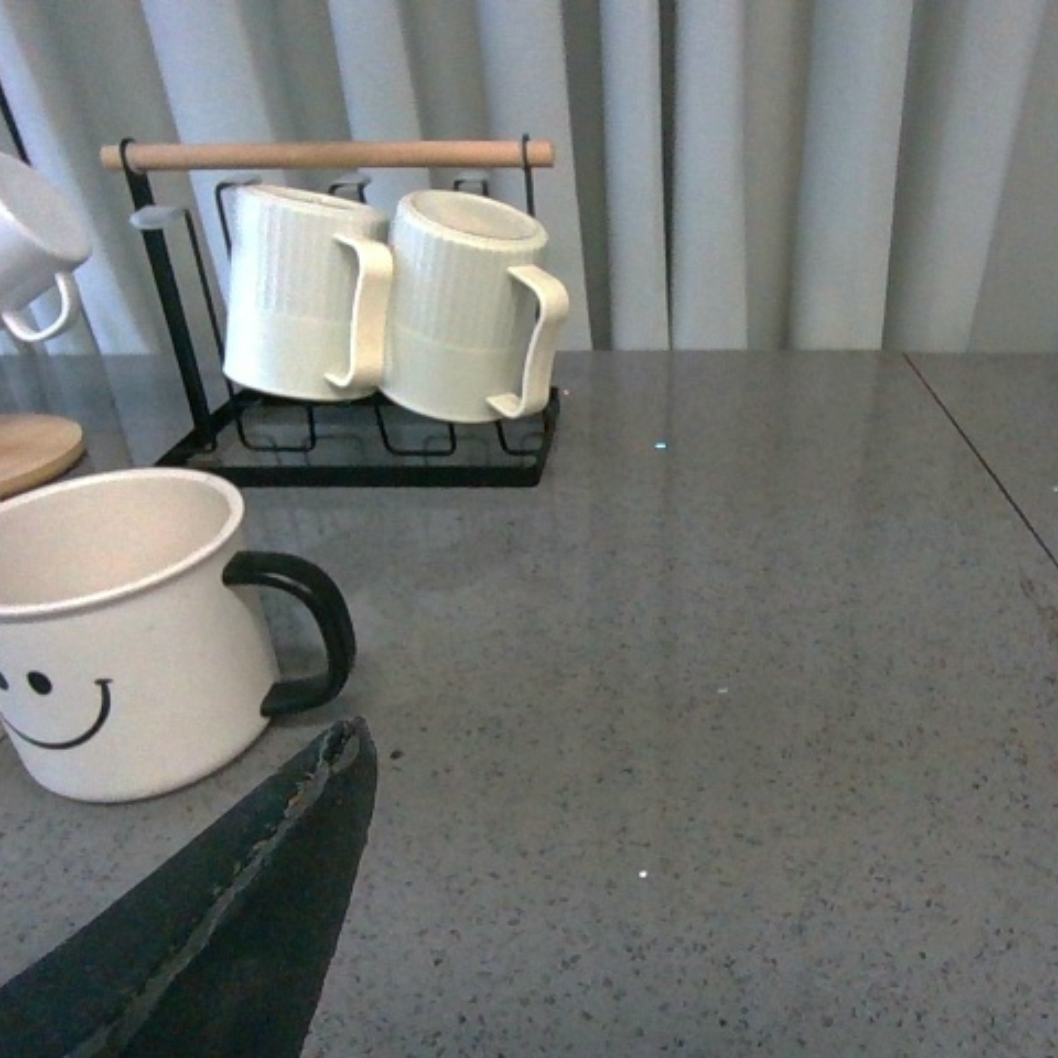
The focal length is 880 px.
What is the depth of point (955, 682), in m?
0.35
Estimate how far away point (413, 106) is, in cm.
63.4
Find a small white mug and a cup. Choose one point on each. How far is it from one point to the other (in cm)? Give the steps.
Small white mug: pixel (309, 270), depth ≈ 43.6 cm
Cup: pixel (98, 600), depth ≈ 25.8 cm
Difference in the image plane ≈ 15.3 cm
Depth difference = 43.6 - 25.8 = 17.8 cm
Distance = sqrt(difference in the image plane^2 + depth difference^2) = sqrt(15.3^2 + 17.8^2) = 23.5 cm
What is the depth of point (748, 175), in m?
0.67
